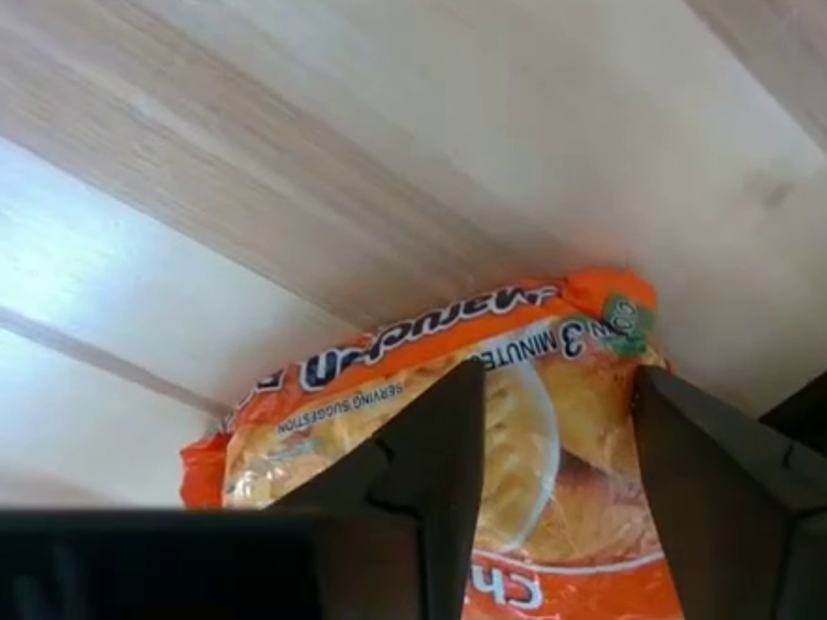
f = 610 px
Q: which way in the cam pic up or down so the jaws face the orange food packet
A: Down
